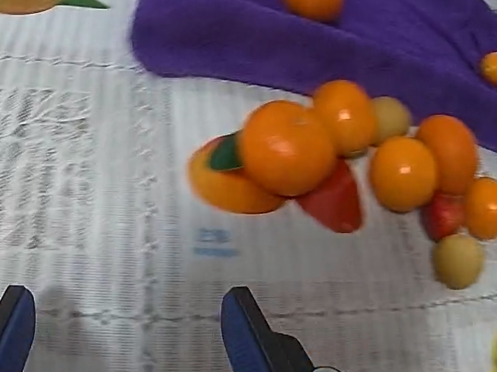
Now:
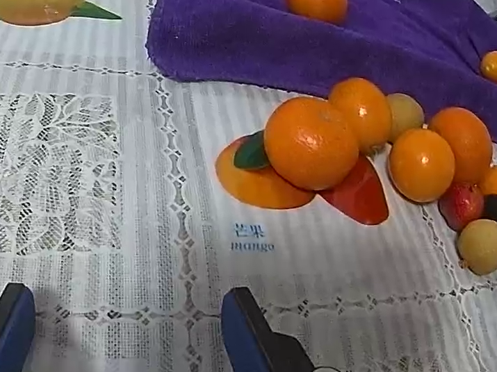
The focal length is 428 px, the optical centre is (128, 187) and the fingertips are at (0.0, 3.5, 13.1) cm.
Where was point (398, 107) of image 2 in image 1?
[384, 110]
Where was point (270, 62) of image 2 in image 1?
[255, 59]
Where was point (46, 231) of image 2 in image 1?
[15, 229]
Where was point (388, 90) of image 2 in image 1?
[374, 93]
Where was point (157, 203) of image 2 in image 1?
[125, 204]
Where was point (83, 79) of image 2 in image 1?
[63, 73]
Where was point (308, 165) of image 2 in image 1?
[280, 171]
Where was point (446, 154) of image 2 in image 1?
[429, 164]
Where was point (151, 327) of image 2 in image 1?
[110, 328]
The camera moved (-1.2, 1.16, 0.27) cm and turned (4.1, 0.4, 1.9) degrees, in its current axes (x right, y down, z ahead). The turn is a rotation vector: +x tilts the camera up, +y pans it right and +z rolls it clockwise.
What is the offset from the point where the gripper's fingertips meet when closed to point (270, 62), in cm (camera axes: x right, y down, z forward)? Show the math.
In image 1: (255, 59)
Lens distortion: large, but it mostly cancels out here
Corrected for the turn = (255, 59) rotated by (-4.1, -0.4, -1.9) degrees = (246, 88)
Disparity in y = 88 - 62 = 26 px
Pixels from centre = 88 - 187 = -99 px
Depth = (focal length * move down - pixels from centre * move ahead) / disparity = (428 * 1.16 - (-99) * 0.27) / 26 = (496.48 - (-26.73)) / 26 = 523.21 / 26 = 20.1 cm
Right of the camera: about 7.2 cm
Down from the camera: about -6.3 cm
From the fingertips = (right, down, depth) - fingertips = (7.2, -6.3, 20.1) - (0.0, 3.5, 13.1) = (7.2, -9.8, 7.0) cm
Between the fingers? no
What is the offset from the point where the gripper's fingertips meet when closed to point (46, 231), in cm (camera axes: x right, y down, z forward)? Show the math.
In image 1: (15, 229)
Lens distortion: small
Corrected for the turn = (15, 229) rotated by (-4.1, -0.4, -1.9) degrees = (13, 264)
Disparity in x = 13 - 46 = -33 px
Pixels from centre = 13 - 128 = -115 px
Depth = (focal length * move right - pixels from centre * move ahead) / disparity = (428 * (-1.2) - (-115) * 0.27) / (-33) = (-513.6 - (-31.05)) / (-33) = -482.55 / (-33) = 14.6 cm
Right of the camera = (x - centre x) * depth / focal length = (46 - 128) * 14.6 / 428 = -2.8 cm
Down from the camera = (y - centre y) * depth / focal length = (231 - 187) * 14.6 / 428 = 1.5 cm
From the fingertips = (right, down, depth) - fingertips = (-2.8, 1.5, 14.6) - (0.0, 3.5, 13.1) = (-2.8, -2.0, 1.5) cm
Between the fingers? no
